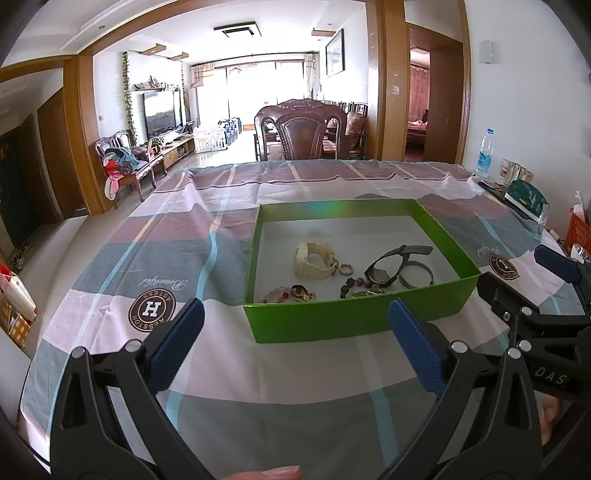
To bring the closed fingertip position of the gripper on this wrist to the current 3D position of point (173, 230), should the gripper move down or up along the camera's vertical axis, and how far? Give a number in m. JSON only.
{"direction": "up", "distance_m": 0.043}

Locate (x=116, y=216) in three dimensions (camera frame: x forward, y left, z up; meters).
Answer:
(2.213, 2.288, 0.230)

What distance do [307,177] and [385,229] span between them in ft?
1.084

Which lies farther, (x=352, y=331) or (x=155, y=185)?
(x=155, y=185)

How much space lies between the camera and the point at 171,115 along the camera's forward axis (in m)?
3.889

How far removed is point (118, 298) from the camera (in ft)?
0.904

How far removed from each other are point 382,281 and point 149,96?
15.438ft

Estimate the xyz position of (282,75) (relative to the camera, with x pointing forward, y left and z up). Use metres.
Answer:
(4.616, 0.333, 3.910)

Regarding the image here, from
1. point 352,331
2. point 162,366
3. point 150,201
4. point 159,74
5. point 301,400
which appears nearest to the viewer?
point 162,366

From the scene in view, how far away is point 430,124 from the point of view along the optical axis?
104.59 inches

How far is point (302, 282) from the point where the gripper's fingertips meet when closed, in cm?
18.4

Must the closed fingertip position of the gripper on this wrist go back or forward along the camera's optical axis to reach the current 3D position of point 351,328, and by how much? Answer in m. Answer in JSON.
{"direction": "forward", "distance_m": 0.095}

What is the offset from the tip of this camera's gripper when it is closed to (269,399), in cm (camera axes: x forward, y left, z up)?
(4.8, 2.6, -12.7)

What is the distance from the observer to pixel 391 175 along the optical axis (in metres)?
0.668

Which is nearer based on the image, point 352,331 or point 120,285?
point 352,331

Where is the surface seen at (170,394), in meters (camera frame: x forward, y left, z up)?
(0.169, 0.134, -0.171)

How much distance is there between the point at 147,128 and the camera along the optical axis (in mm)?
3150

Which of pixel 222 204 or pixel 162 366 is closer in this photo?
pixel 162 366

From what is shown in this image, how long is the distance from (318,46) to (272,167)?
5203 mm

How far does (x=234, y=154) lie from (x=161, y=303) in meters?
4.106

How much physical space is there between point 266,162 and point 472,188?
0.757 meters

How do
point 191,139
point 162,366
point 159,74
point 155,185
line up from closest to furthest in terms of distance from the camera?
point 162,366 < point 155,185 < point 159,74 < point 191,139

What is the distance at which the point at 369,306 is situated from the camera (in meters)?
0.204

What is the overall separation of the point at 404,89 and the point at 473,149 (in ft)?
4.386

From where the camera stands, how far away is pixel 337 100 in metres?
3.617

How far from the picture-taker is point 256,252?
0.296 metres

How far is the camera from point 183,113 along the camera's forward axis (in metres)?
4.406
